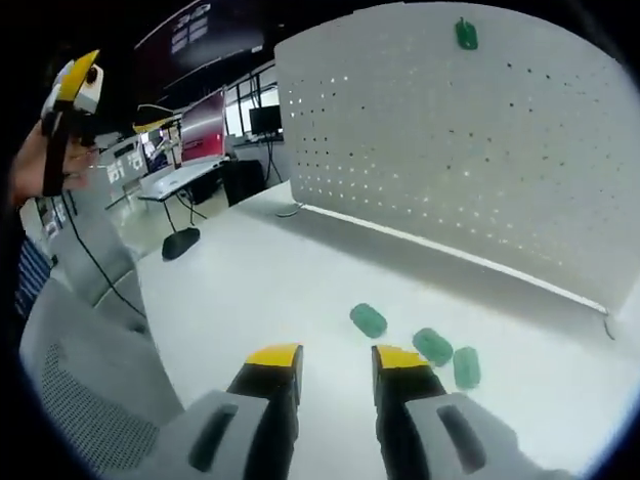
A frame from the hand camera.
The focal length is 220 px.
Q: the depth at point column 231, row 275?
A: 306 mm
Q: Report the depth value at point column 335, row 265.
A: 301 mm
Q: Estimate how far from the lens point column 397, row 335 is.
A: 194 mm
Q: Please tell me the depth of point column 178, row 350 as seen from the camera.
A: 194 mm
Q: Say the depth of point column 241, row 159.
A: 2766 mm
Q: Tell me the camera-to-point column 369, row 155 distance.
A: 308 mm
